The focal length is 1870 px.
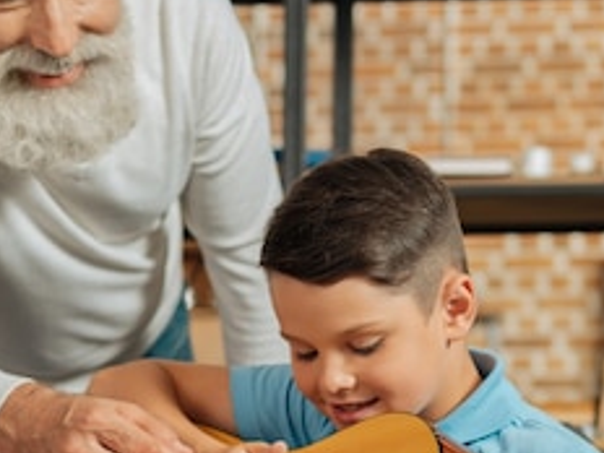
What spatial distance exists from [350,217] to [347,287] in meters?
0.06

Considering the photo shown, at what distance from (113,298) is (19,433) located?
0.62 meters

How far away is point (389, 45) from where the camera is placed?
8.16 meters

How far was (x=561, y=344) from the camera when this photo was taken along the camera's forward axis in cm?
781

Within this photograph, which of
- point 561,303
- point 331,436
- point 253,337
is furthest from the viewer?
point 561,303

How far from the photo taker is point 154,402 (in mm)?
1794

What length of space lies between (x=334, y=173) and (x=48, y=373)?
82 centimetres

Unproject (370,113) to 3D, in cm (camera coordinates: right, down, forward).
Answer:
(30, -49, 812)

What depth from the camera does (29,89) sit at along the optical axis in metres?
2.01

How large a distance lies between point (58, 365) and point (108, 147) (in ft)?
1.15

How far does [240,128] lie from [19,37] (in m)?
0.36

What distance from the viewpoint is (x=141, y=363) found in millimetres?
1879

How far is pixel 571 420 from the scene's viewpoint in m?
3.92

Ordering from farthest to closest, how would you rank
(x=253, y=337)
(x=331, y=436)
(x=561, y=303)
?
(x=561, y=303), (x=253, y=337), (x=331, y=436)

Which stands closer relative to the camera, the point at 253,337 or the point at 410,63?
the point at 253,337

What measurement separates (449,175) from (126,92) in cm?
136

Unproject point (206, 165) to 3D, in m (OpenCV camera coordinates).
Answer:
(-0.11, -0.07, 2.28)

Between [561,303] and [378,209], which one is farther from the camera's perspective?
[561,303]

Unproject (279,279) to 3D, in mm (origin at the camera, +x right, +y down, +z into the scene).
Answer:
(-18, 44, 1562)

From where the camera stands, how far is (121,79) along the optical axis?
2.05 meters

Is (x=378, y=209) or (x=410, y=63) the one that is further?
(x=410, y=63)

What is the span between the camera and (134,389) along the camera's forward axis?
71.6 inches

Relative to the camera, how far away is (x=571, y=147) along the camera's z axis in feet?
26.1
